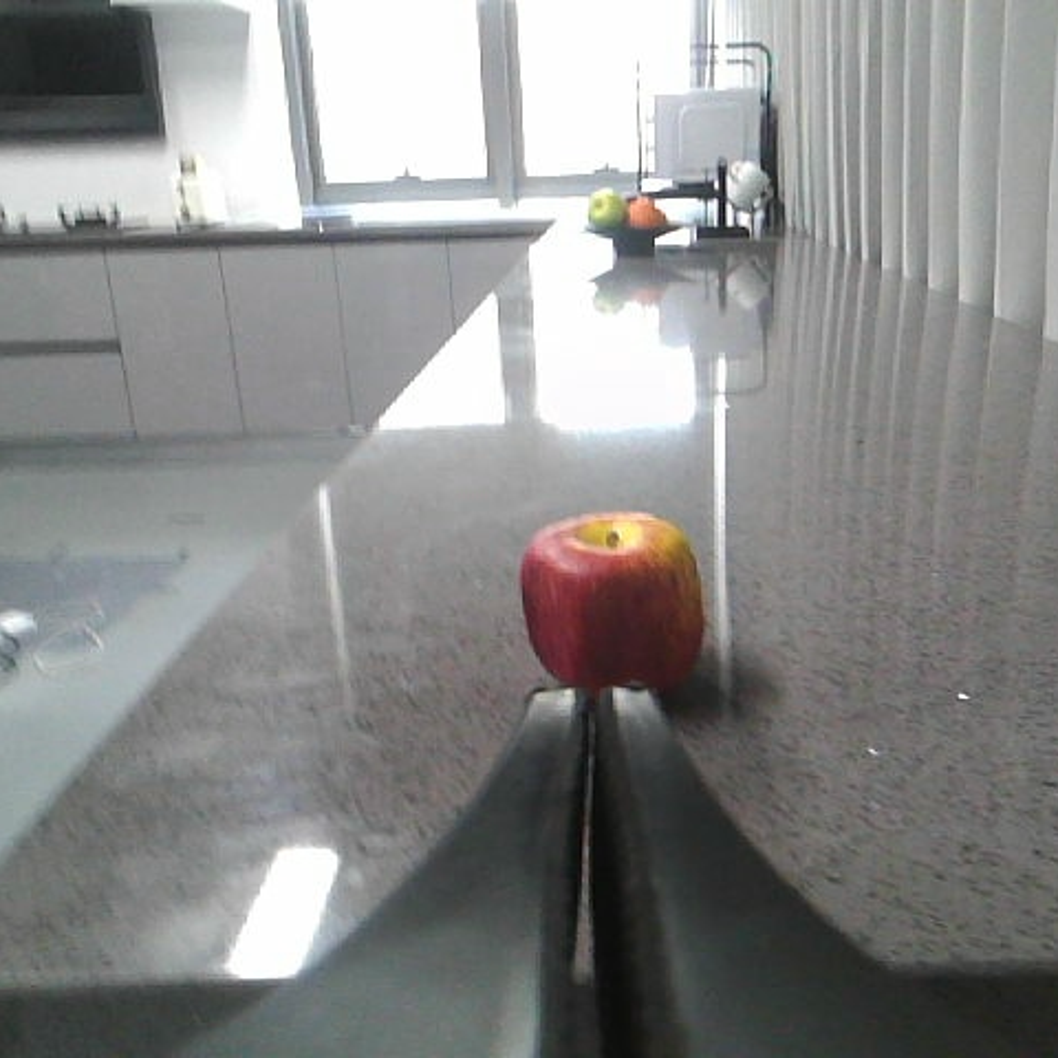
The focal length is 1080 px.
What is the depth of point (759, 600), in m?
0.516
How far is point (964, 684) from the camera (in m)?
0.425
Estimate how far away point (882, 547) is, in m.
0.576
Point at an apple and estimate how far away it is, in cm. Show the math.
Pixel: (611, 594)
Edge pixels: (523, 600), (702, 600)
Size in pixels = 702 - 523 = 179 px
Physical size ≈ 6.8 cm
Depth = focal length * physical size / size in pixels = 1080 * 6.8 / 179 = 41.0 cm
